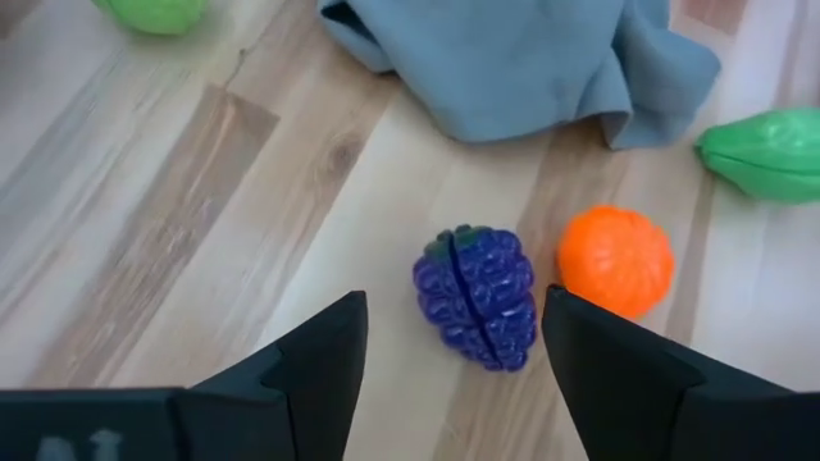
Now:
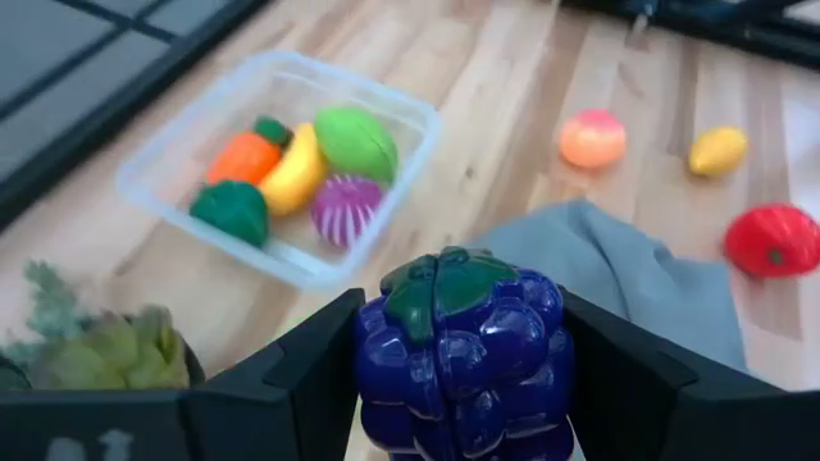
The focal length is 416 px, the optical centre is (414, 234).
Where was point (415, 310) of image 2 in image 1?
moved
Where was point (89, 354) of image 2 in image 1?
out of view
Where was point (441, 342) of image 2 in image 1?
moved
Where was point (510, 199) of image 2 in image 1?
out of view
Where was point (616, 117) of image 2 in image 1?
out of view
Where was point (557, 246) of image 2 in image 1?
out of view
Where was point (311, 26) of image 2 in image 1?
out of view
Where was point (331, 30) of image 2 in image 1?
out of view
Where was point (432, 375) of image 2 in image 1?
moved
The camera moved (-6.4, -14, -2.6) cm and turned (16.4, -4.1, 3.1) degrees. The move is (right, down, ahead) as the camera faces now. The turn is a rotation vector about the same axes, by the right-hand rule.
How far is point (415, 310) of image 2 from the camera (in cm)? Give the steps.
Match in image 1: it moved, so can't triangulate
Depth: about 7.7 cm
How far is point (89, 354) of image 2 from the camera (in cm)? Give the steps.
Match in image 1: out of view, so can't triangulate
Depth: about 19.4 cm
